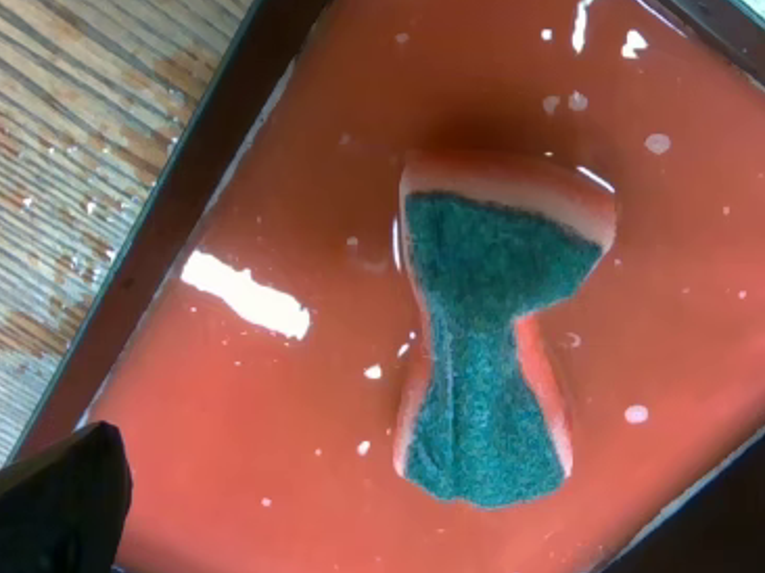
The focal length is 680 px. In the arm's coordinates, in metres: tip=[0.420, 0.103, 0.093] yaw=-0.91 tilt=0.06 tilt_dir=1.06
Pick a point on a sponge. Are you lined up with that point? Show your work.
Sponge: at (508, 218)
Spot straight below the gripper: (461, 254)
Gap right in the image ≈ 0.011 m
Gap up in the image ≈ 0.009 m
Image right, in the arm's axes = (cos(yaw), sin(yaw)) = (cos(-0.91), sin(-0.91)) = (0.614, -0.790)
Image up, in the arm's axes = (-sin(yaw), cos(yaw)) = (0.790, 0.614)
Move = gap right × image right + gap up × image up = 0.011 × (0.614, -0.790) + 0.009 × (0.790, 0.614) = (0.014, -0.003) m
Goal = tip + move = (0.420, 0.103) + (0.014, -0.003) = (0.434, 0.100) m
Length of the move = √(0.014² + (-0.003)²) = 0.014 m
Lined up (within 0.02 m)? 0.014 < 0.02, so yes
